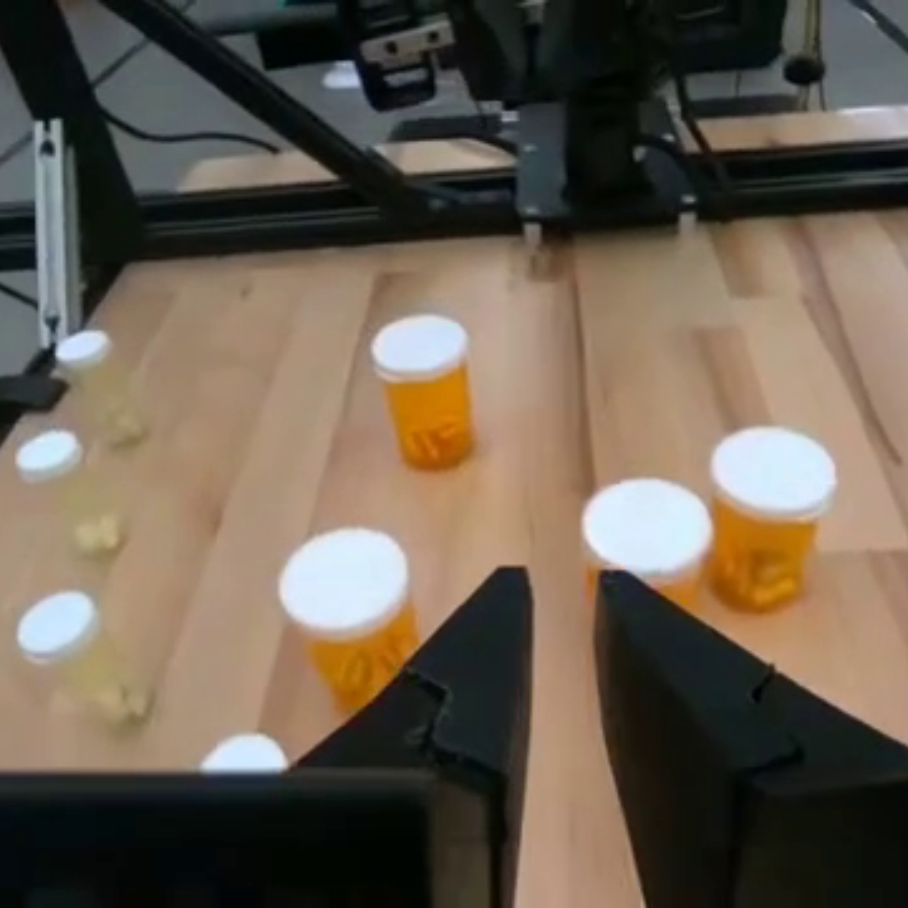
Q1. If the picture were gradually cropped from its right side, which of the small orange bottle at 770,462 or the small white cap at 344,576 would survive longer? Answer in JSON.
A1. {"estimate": "the small white cap"}

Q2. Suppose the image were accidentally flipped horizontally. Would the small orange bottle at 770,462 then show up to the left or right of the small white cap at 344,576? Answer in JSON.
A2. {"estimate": "left"}

